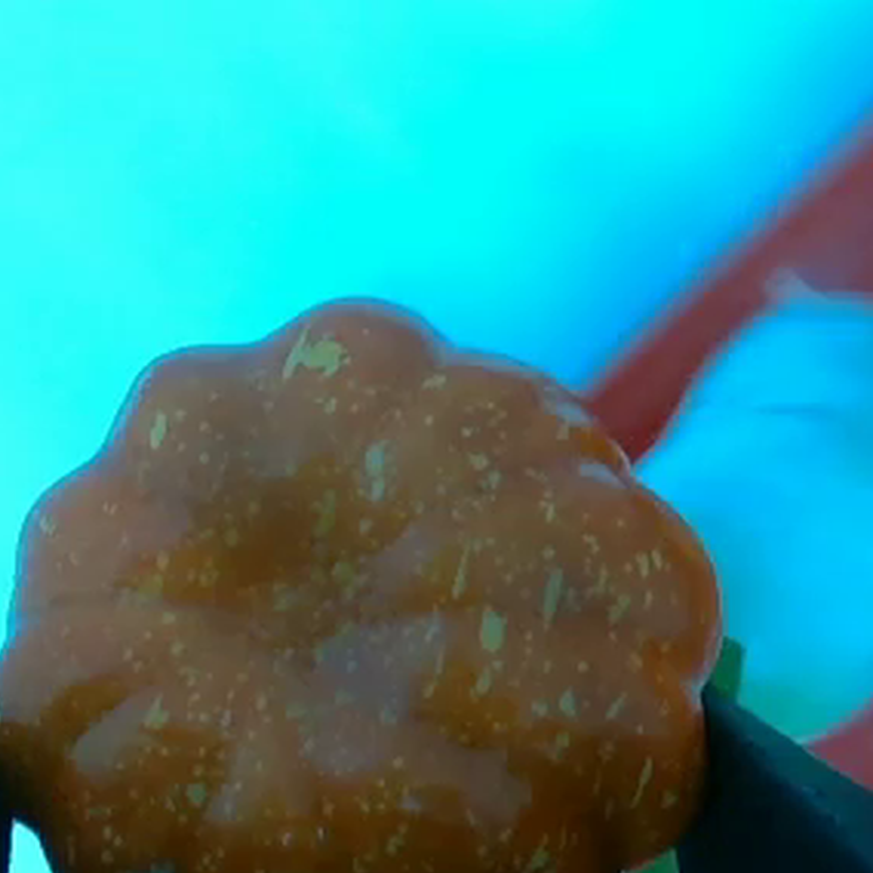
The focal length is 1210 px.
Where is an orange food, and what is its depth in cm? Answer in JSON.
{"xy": [345, 726], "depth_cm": 12.1}
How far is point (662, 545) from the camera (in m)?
0.13
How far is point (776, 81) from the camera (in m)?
0.32
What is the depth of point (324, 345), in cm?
13.8
